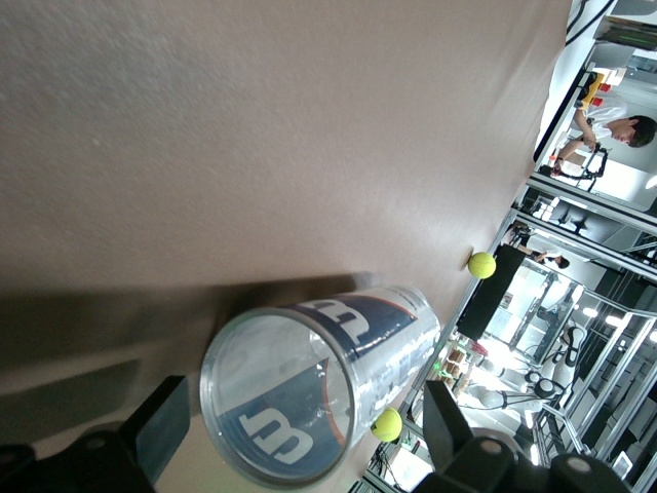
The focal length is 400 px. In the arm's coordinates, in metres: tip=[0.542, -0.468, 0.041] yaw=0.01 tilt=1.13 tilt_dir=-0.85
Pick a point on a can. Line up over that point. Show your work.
Can: pixel (300, 377)
Spot straight below the gripper: (306, 401)
Error right in the image ≈ 0.017 m
Error up in the image ≈ -0.034 m, ignoring height (the point only appears above the landing spot because of the viewpoint)
Image right, in the arm's axes = (cos(yaw), sin(yaw)) = (cos(0.01), sin(0.01)) = (1.000, 0.010)
Image up, in the arm's axes = (-sin(yaw), cos(yaw)) = (-0.010, 1.000)
Move = error right * image right + error up * image up = 0.017 * (1.000, 0.010) + (-0.034) * (-0.010, 1.000) = (0.017, -0.034) m
Target = tip + move = (0.542, -0.468) + (0.017, -0.034) = (0.559, -0.502) m
Distance to move = sqrt(0.017^2 + (-0.034)^2) = 0.038 m
Lined up before the move (within 0.02 m)? 0.038 >= 0.02, so no
